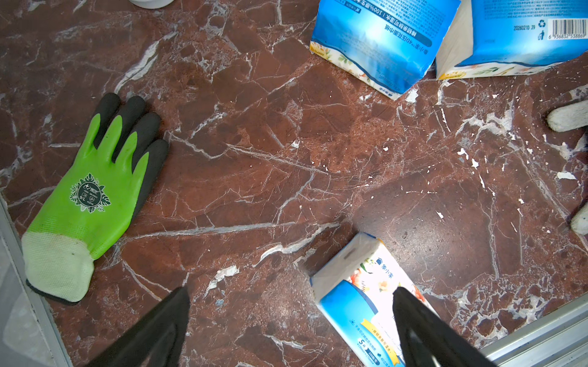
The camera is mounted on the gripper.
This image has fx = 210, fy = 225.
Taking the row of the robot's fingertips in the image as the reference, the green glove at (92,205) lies above it.
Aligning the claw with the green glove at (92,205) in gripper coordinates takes 0.242 metres left and 0.048 metres down.
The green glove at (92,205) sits 0.289 metres from the gripper's fingertips.
